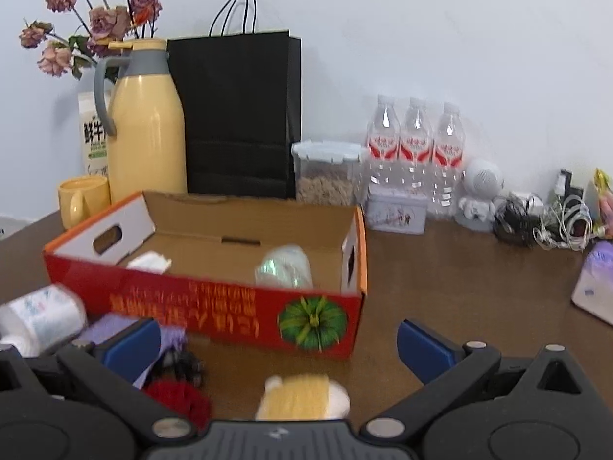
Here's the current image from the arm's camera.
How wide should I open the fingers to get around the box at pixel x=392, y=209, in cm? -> 7.5
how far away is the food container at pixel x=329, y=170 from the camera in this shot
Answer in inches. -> 23.5
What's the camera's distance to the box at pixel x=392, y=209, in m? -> 0.595
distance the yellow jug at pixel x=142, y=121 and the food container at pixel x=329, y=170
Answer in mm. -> 316
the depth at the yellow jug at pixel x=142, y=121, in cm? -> 52.6
